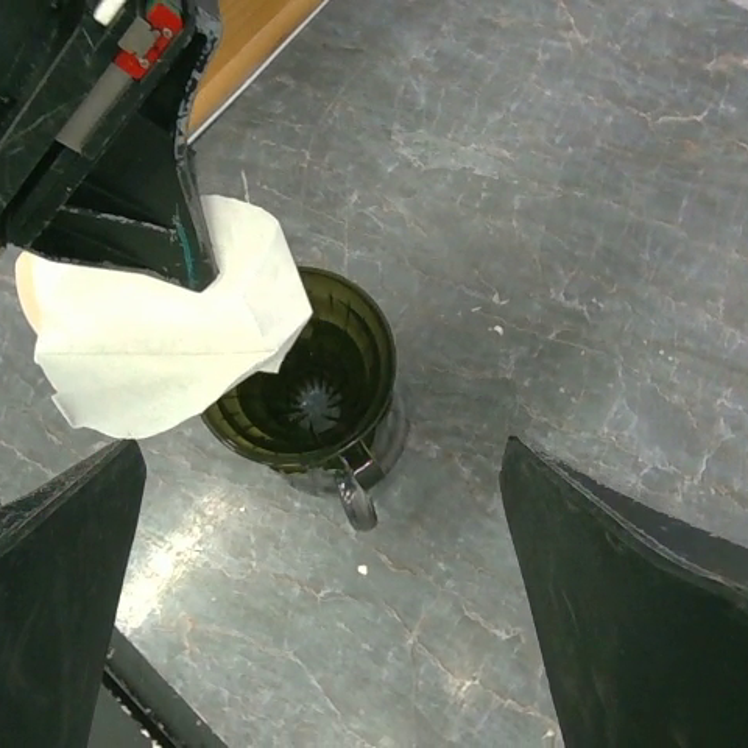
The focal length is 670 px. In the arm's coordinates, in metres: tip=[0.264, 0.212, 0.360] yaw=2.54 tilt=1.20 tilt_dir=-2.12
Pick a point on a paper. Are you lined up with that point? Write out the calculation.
Paper: pixel (145, 349)
Spot straight below the gripper: (391, 547)
Gap right in the image ≈ -0.078 m
Gap up in the image ≈ 0.059 m
Image right, in the arm's axes = (cos(yaw), sin(yaw)) = (cos(2.54), sin(2.54)) = (-0.824, 0.566)
Image up, in the arm's axes = (-sin(yaw), cos(yaw)) = (-0.566, -0.824)
Move = gap right * image right + gap up * image up = -0.078 * (-0.824, 0.566) + 0.059 * (-0.566, -0.824) = (0.031, -0.093) m
New position = tip + move = (0.264, 0.212) + (0.031, -0.093) = (0.295, 0.119) m
Distance to move = sqrt(0.031^2 + (-0.093)^2) = 0.098 m
Lined up (within 0.02 m)? 0.098 >= 0.02, so no
